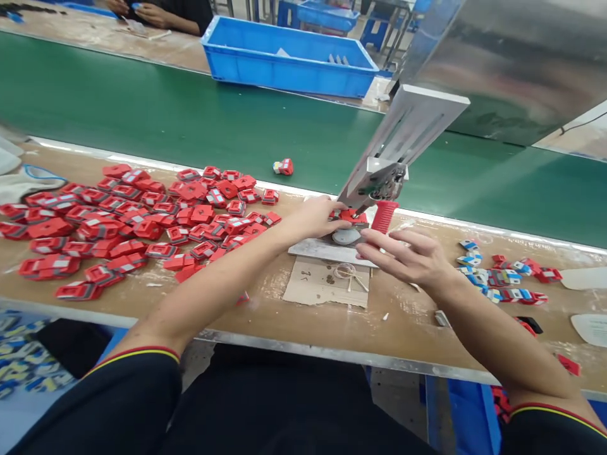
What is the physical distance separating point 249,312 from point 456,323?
0.313 metres

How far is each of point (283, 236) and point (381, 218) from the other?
0.127 meters

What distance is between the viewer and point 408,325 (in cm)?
36.1

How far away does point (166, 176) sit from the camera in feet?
1.591

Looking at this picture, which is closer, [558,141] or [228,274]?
[228,274]

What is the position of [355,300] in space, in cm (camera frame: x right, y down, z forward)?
(9.8, 18.1, 36.6)

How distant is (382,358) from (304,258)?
259mm

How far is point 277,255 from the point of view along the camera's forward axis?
0.881 feet

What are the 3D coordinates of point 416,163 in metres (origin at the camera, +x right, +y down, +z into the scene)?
(0.550, -0.414, 0.952)

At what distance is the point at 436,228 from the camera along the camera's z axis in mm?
486

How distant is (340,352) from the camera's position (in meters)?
0.330

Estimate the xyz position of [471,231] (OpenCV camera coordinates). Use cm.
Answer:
(43.2, 1.4, 49.9)

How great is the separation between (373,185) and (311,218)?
109 mm

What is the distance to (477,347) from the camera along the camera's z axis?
9.91 inches

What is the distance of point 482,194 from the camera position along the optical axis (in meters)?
1.110

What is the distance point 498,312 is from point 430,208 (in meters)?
1.152

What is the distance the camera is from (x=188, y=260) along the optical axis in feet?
1.140

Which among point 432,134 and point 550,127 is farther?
point 550,127

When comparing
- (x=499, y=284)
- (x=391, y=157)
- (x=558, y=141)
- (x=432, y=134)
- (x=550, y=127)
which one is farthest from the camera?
(x=558, y=141)

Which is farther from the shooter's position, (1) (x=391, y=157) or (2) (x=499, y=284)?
(2) (x=499, y=284)

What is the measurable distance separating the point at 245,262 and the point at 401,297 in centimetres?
32.8

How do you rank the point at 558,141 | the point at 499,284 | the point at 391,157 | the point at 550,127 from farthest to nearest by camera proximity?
1. the point at 558,141
2. the point at 550,127
3. the point at 499,284
4. the point at 391,157

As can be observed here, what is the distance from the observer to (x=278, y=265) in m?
0.395
